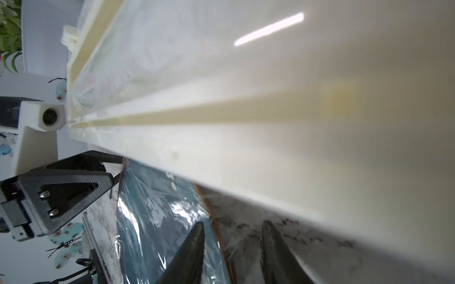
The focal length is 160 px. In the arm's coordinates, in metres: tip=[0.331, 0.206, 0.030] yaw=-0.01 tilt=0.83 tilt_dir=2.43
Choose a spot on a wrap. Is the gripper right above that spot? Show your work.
Wrap: pixel (236, 243)
Going straight down, the gripper lands at: (249, 219)
Gap right in the picture ~ -0.013 m
Gap up in the picture ~ -0.021 m
Picture right, in the arm's axes = (cos(yaw), sin(yaw)) = (cos(-0.01), sin(-0.01)) = (1.000, -0.010)
Picture up, in the arm's axes = (-sin(yaw), cos(yaw)) = (0.010, 1.000)
Move = gap right * picture right + gap up * picture up = -0.013 * (1.000, -0.010) + (-0.021) * (0.010, 1.000) = (-0.013, -0.021) m
Goal = tip + move = (0.331, 0.206) + (-0.013, -0.021) = (0.318, 0.185) m
Distance to move = sqrt((-0.013)**2 + (-0.021)**2) = 0.025 m
Lined up (within 0.02 m)? 0.025 >= 0.02, so no
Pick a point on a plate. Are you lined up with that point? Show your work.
Plate: pixel (157, 209)
Going straight down, the gripper lands at: (249, 219)
Gap right in the picture ~ -0.102 m
Gap up in the picture ~ -0.013 m, ignoring height (the point only appears above the landing spot because of the viewpoint)
Picture right, in the arm's axes = (cos(yaw), sin(yaw)) = (cos(-0.01), sin(-0.01)) = (1.000, -0.010)
Picture up, in the arm's axes = (-sin(yaw), cos(yaw)) = (0.010, 1.000)
Move = gap right * picture right + gap up * picture up = -0.102 * (1.000, -0.010) + (-0.013) * (0.010, 1.000) = (-0.102, -0.012) m
Goal = tip + move = (0.331, 0.206) + (-0.102, -0.012) = (0.229, 0.194) m
Distance to move = sqrt((-0.102)**2 + (-0.012)**2) = 0.103 m
Lined up (within 0.02 m)? 0.103 >= 0.02, so no
